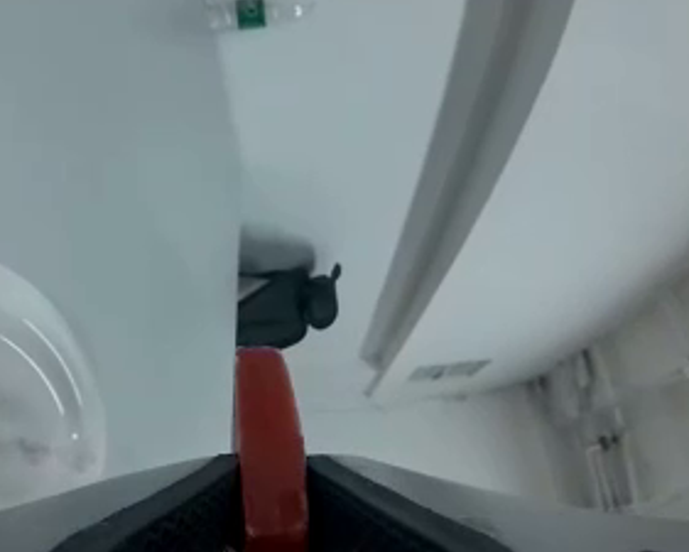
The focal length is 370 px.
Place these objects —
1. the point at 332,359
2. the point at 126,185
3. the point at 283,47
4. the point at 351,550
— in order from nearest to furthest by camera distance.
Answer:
the point at 351,550 → the point at 126,185 → the point at 283,47 → the point at 332,359

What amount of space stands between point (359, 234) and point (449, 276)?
1.237 ft

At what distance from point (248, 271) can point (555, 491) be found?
3.12 meters

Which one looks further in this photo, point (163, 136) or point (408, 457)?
point (408, 457)

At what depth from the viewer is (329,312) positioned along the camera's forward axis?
151.2 cm

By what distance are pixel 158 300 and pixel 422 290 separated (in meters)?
1.43

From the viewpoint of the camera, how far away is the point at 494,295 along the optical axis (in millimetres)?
1635

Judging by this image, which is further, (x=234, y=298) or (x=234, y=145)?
(x=234, y=145)

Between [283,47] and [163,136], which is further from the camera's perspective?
[283,47]

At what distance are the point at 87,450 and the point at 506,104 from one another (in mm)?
1074

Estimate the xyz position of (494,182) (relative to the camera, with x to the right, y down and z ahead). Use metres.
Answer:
(0.422, -0.257, 1.028)

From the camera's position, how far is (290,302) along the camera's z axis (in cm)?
142.0

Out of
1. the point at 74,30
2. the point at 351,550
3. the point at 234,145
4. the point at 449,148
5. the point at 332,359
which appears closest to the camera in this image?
the point at 351,550

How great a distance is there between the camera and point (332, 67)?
82.1cm

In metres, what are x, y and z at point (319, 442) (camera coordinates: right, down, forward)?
(-0.164, 1.351, 2.869)

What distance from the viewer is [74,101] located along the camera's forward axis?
7.37 inches

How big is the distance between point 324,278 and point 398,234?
0.32 meters

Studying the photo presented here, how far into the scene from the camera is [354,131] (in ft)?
3.26

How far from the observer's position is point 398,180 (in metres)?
1.18

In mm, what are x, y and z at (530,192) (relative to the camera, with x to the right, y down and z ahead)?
(558, -244, 1081)

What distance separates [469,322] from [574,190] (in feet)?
2.97

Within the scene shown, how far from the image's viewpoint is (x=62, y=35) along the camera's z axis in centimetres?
16.8

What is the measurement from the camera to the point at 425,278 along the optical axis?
1618 mm
